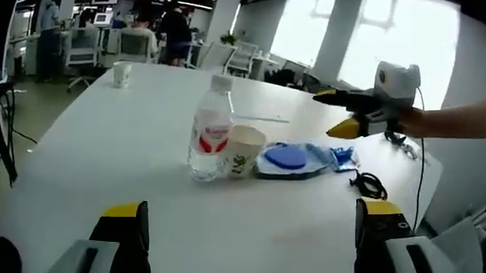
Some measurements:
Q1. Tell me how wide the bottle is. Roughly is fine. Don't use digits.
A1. Fifty-two millimetres.

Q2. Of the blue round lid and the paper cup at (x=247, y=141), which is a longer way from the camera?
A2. The blue round lid.

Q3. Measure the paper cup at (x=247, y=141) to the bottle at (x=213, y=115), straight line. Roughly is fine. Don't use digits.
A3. Eighty-nine millimetres.

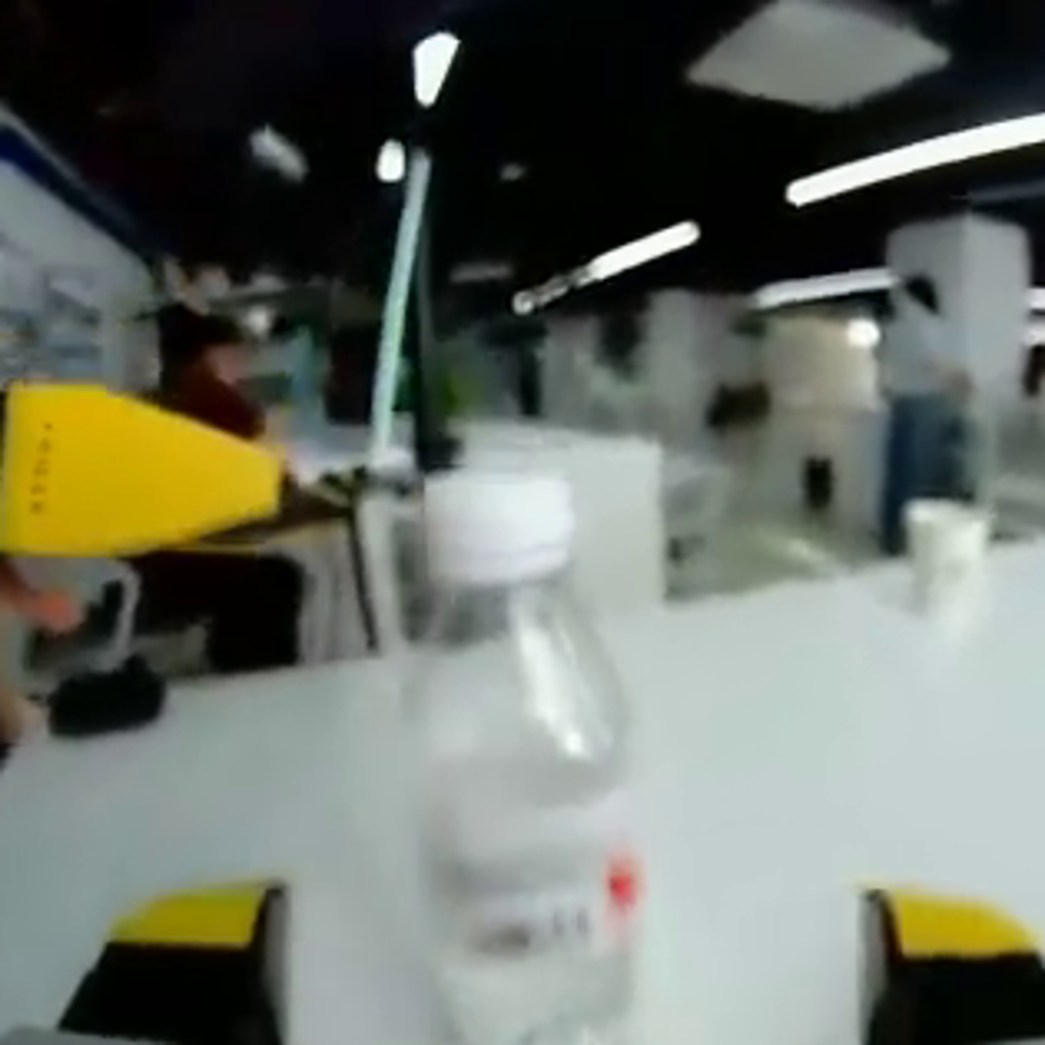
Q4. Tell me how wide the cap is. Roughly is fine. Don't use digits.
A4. Thirty-one millimetres.

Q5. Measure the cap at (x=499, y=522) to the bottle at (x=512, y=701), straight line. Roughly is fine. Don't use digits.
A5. Thirty-eight millimetres.

